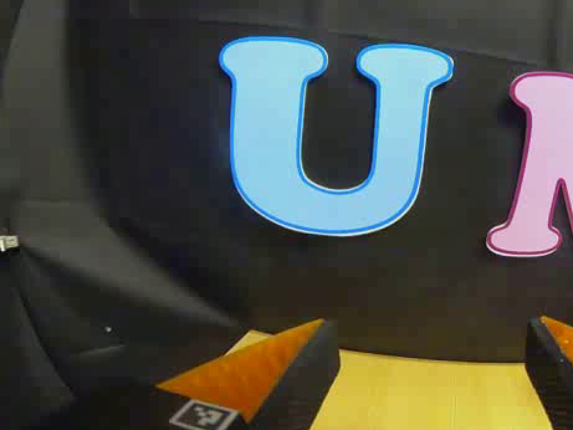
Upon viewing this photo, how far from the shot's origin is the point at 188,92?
0.58 metres

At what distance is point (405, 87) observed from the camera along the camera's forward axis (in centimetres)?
46.7

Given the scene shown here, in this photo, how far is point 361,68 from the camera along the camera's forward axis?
0.47 metres

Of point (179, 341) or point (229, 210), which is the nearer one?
point (229, 210)

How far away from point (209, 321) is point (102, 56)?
1.962 ft

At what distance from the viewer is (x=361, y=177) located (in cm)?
53.2

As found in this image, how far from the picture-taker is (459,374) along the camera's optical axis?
25.70 inches

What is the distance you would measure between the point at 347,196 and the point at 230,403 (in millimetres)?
468

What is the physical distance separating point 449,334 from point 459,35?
0.56 m

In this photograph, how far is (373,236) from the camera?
22.93 inches

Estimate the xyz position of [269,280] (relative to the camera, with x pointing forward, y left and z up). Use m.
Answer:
(0.686, 0.035, -0.127)

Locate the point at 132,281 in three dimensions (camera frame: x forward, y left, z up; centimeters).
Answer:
(76.3, 32.2, -16.0)

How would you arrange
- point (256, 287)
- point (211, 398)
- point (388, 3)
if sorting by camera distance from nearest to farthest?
point (211, 398) < point (388, 3) < point (256, 287)

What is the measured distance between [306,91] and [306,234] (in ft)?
0.79

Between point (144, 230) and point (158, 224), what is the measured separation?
41 mm

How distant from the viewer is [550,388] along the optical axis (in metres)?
0.10

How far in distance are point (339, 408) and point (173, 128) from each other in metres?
0.57

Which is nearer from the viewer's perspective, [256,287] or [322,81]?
[322,81]

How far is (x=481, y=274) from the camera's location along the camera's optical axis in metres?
0.56

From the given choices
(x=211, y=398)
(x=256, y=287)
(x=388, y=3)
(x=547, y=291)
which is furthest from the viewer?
(x=256, y=287)

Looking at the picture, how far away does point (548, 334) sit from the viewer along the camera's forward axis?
11.5cm

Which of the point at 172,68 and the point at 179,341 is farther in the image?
the point at 179,341

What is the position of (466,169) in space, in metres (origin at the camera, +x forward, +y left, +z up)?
(0.495, -0.243, 0.067)
